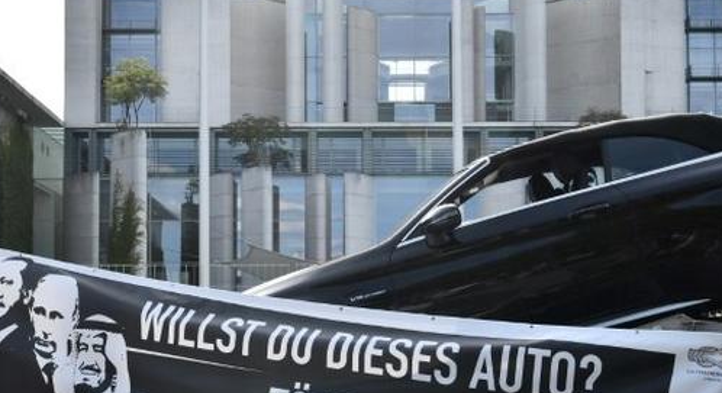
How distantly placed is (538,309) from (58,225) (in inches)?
2165

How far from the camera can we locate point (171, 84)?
55696 mm

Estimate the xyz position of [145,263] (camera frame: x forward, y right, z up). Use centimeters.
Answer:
(5073, -873, -271)

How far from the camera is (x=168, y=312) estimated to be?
704 cm

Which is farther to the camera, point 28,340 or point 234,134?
point 234,134

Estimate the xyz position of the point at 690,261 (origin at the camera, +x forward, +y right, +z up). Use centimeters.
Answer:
(750, 200, -40)

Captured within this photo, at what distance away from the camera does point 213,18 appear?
55183 millimetres

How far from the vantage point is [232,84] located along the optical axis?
5712 centimetres

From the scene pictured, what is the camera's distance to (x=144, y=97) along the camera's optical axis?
180ft

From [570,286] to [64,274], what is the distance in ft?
9.92

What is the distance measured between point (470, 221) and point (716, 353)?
7.65ft

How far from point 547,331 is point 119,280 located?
2.51 metres

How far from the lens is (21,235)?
55.4 m

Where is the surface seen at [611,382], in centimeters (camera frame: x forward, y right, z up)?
(613, 124, -92)

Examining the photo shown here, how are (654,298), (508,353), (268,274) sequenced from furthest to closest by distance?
(268,274) → (654,298) → (508,353)

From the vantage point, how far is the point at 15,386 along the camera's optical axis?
732cm

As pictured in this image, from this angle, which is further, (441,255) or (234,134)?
(234,134)

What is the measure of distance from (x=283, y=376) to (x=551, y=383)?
1.48m

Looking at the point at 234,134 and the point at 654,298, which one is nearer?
the point at 654,298

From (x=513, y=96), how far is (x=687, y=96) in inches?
327

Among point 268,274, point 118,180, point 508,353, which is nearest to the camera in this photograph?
point 508,353

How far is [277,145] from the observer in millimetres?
52916

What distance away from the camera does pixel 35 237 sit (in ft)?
190
